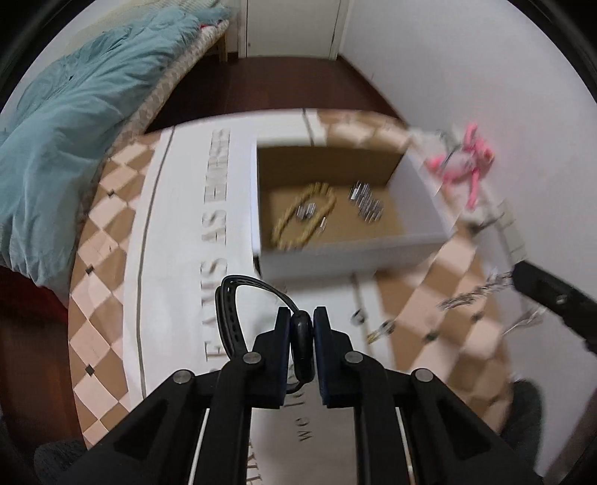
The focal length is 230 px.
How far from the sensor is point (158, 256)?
0.702ft

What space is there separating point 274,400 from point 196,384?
0.03 metres

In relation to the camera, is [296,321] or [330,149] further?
[330,149]

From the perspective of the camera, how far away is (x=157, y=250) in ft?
0.71

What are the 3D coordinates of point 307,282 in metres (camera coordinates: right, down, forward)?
(0.007, 0.028, 0.222)

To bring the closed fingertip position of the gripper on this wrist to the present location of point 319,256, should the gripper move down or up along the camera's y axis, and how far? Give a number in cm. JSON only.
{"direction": "up", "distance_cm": 3.3}

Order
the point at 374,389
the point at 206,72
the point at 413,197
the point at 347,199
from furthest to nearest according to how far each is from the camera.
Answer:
1. the point at 206,72
2. the point at 347,199
3. the point at 413,197
4. the point at 374,389

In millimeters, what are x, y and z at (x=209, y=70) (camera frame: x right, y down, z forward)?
(-743, -1497, 1314)

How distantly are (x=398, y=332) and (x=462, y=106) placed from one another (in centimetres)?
96.5

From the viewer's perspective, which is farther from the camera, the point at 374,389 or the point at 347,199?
the point at 347,199

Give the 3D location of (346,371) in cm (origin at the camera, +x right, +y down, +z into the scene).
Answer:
(1.7, 4.4, 7.6)

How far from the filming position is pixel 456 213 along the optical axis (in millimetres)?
287

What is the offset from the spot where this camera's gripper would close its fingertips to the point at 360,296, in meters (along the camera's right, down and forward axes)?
(0.061, 0.008, 0.091)

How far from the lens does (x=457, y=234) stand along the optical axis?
0.27 m

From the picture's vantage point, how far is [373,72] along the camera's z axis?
1182 mm

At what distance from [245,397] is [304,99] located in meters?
1.47

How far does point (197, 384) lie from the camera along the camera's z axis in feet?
0.23

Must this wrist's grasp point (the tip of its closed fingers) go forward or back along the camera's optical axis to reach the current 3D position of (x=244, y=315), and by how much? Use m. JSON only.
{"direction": "forward", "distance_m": 0.071}

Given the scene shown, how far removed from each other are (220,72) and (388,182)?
1829mm

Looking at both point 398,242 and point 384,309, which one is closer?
point 398,242

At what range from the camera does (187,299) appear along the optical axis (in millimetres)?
200

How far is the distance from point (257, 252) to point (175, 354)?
5.17 inches

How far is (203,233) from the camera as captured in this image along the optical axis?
23.2cm

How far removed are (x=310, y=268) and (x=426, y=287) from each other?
0.14 metres

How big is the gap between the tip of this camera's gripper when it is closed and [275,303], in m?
0.08

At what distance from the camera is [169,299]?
19.7cm

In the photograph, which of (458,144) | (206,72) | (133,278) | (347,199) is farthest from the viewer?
(206,72)
